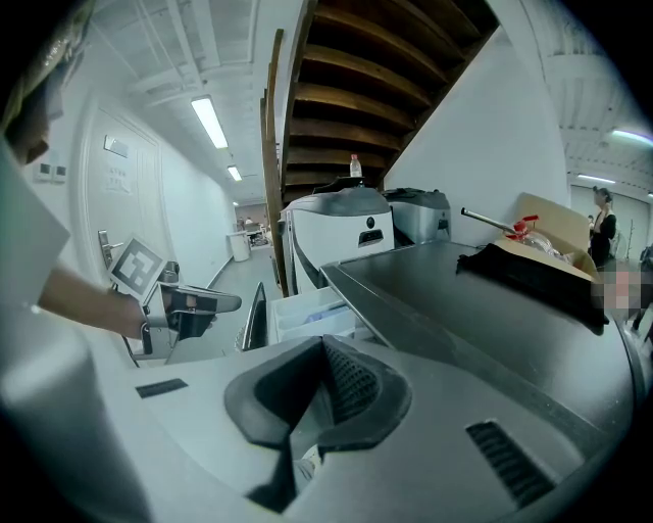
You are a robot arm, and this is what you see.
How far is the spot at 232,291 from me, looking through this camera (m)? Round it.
Roughly 2.24 m.

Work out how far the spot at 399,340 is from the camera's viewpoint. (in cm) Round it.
14 cm from the camera.

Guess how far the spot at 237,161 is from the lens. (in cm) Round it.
It's 305 cm away.

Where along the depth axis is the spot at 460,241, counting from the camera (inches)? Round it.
The spot at 460,241 sits about 41 in away.

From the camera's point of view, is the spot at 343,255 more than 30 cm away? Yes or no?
Yes.

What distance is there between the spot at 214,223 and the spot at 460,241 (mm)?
They're about 4159 mm apart.

